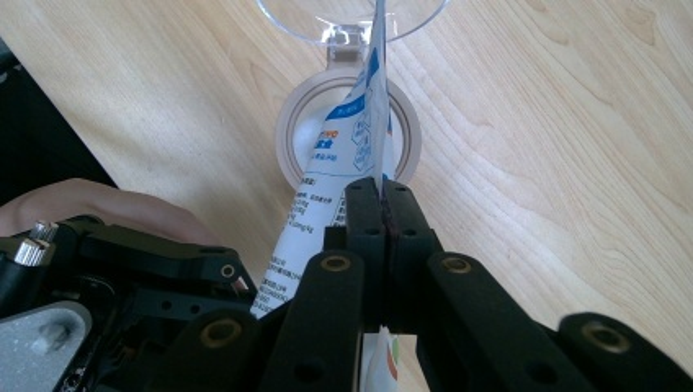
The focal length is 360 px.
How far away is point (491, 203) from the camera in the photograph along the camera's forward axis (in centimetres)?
29.1

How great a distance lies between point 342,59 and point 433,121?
0.406ft

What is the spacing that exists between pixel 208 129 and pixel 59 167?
0.544 feet

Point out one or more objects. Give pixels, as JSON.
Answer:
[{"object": "clear lid", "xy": [352, 17]}]

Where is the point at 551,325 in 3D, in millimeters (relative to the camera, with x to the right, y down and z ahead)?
(172, 109, 295)

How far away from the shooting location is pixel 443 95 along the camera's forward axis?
0.945ft

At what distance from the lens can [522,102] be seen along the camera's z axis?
0.960 feet

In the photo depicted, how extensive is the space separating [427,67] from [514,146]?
0.10 m

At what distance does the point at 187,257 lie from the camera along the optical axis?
112 mm

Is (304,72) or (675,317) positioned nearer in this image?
(304,72)

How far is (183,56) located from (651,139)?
391 millimetres

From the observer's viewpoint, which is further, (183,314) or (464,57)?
(464,57)

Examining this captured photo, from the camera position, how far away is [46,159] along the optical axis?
32.5cm

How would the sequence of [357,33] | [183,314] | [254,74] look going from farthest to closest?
[254,74] → [357,33] → [183,314]

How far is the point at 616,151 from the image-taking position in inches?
11.74

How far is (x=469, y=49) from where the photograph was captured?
289mm

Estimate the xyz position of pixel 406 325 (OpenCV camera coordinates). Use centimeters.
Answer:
(1.4, 3.1, 8.4)

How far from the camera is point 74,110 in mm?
270
